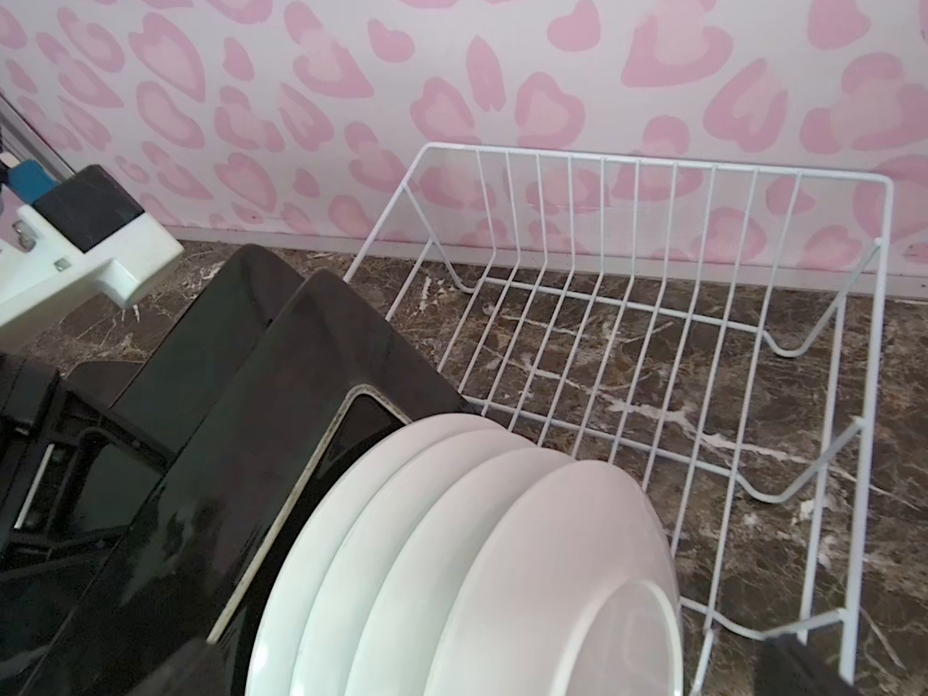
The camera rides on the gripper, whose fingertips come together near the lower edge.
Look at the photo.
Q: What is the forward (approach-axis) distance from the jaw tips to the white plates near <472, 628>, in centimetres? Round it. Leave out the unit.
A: 7
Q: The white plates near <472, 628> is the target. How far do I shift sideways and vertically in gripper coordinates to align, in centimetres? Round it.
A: left 1 / down 7
